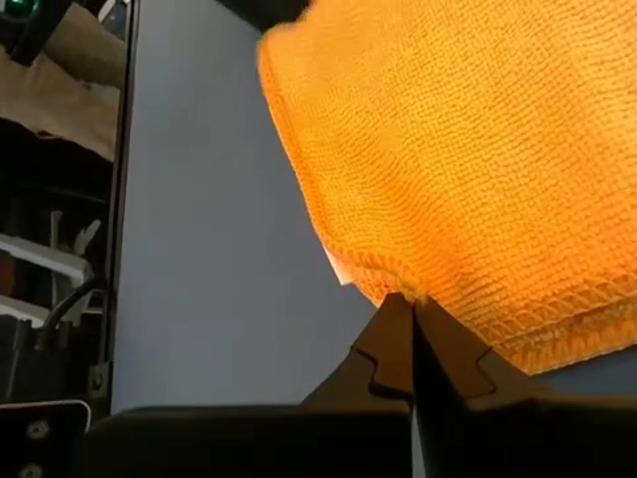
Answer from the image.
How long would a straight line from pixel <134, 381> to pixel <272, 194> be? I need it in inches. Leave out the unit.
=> 5
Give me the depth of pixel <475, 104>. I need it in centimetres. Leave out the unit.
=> 11
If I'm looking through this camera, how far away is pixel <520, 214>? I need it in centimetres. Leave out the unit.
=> 10
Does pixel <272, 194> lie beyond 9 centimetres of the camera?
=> yes
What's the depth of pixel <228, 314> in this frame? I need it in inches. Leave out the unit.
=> 7
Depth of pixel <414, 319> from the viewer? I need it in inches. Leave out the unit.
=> 3
